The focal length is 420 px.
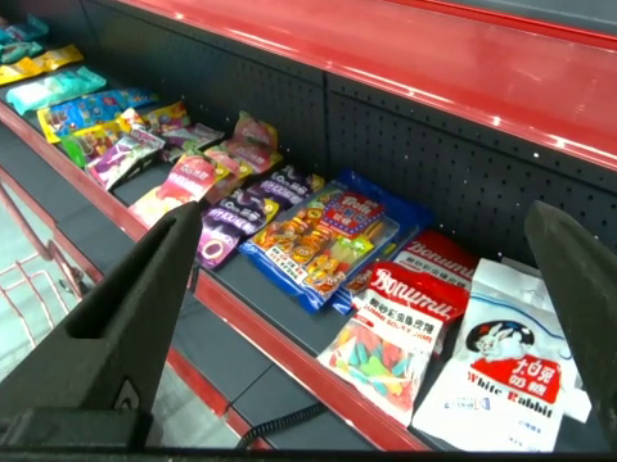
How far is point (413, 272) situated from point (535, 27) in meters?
0.422

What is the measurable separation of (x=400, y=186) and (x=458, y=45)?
50.2cm

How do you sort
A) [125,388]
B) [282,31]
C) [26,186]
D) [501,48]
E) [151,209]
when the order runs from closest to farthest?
[125,388]
[501,48]
[282,31]
[151,209]
[26,186]

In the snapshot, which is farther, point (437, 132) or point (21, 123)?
point (21, 123)

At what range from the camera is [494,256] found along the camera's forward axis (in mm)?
608

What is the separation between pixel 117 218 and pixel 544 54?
742mm

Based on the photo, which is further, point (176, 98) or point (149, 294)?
point (176, 98)

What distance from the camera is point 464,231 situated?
2.049ft

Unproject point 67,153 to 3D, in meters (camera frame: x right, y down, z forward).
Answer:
(-0.479, -0.155, 0.874)

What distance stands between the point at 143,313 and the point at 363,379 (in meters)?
0.433

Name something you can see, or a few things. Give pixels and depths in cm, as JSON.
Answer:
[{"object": "candy bags", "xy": [304, 238], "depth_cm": 61.5}]

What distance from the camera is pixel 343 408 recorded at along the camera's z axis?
50.1 centimetres

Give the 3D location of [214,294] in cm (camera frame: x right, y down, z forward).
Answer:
(-13.3, 9.2, 61.5)

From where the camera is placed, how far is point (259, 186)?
74.8 cm

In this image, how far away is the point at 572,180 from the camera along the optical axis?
1.570 ft

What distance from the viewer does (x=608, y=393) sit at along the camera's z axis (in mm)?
83

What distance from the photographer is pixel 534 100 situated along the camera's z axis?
15.8 centimetres

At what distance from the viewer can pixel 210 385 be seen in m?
0.934
